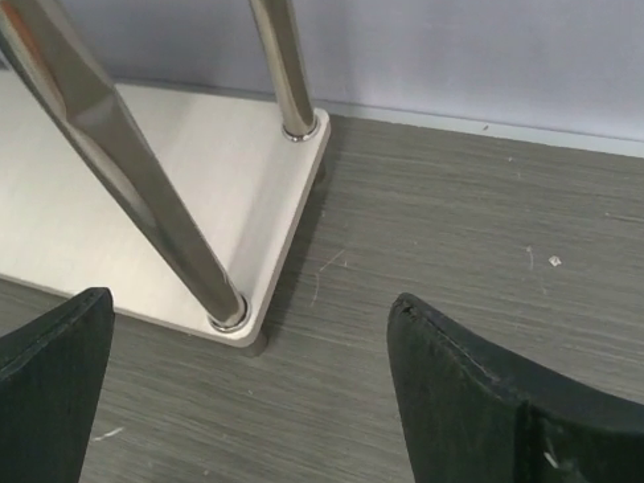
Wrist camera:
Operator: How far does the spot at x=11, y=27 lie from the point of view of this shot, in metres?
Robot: approx. 0.156 m
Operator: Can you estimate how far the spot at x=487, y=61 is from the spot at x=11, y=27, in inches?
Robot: approx. 15.3 in
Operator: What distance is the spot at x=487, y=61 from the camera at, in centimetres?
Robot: approx. 46.8 cm
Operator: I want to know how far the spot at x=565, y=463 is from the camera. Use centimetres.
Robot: approx. 6.8 cm
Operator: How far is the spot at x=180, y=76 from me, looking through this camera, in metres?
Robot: approx. 0.588 m
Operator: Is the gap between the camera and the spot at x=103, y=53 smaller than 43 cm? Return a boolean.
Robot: false
